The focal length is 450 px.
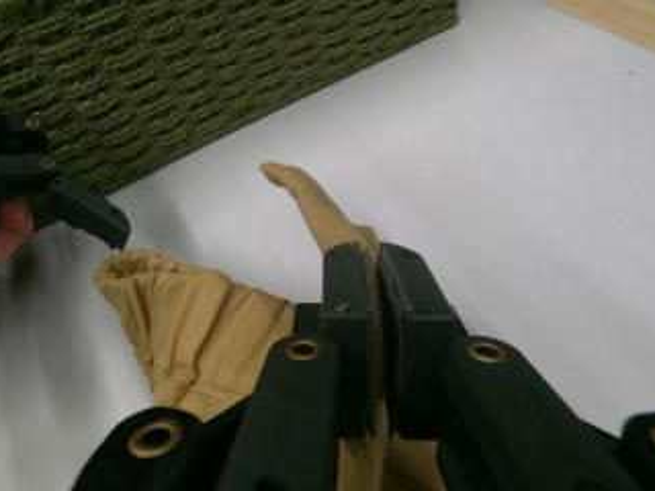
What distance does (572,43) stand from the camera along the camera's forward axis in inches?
12.37

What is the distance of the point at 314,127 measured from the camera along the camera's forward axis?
0.992 feet

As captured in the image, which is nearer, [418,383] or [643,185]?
[418,383]

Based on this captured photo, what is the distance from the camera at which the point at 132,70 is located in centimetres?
25.1

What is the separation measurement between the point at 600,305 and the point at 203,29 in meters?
0.253

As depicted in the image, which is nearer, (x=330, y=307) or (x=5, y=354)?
(x=330, y=307)

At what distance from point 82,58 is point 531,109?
263mm

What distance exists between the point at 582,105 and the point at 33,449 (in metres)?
0.352

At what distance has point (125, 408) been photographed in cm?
20.5

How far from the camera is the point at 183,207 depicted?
277 millimetres

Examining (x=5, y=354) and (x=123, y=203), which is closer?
(x=5, y=354)

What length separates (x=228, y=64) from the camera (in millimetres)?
279

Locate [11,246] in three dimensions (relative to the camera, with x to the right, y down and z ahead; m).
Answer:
(-0.155, 0.000, 0.215)

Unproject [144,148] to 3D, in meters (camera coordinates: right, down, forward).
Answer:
(-0.118, -0.062, 0.284)

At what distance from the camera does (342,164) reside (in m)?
0.277

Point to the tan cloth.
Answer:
(199, 316)

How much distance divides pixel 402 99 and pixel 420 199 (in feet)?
0.303

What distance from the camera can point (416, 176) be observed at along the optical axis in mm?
262
